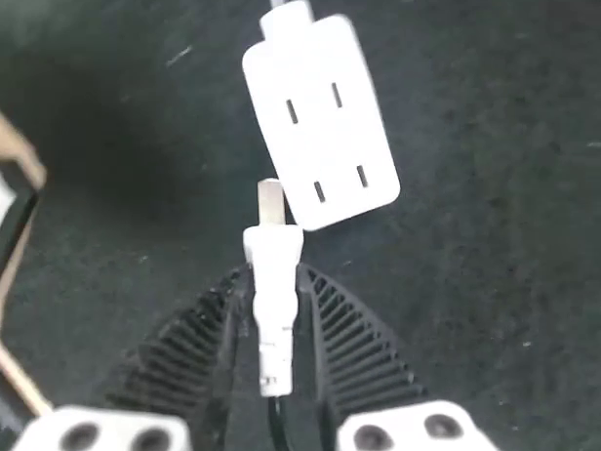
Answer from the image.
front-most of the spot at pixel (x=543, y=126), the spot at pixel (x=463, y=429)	The spot at pixel (x=463, y=429).
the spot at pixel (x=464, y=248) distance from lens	13.9 cm.
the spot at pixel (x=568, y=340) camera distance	14.7 cm.
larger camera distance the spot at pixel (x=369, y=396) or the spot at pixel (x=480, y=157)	The spot at pixel (x=480, y=157).
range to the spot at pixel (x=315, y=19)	12.2 cm.
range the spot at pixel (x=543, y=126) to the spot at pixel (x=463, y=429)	9.4 cm.
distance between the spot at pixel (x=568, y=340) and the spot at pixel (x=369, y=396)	9.8 cm.
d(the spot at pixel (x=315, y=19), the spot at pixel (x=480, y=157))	6.2 cm.
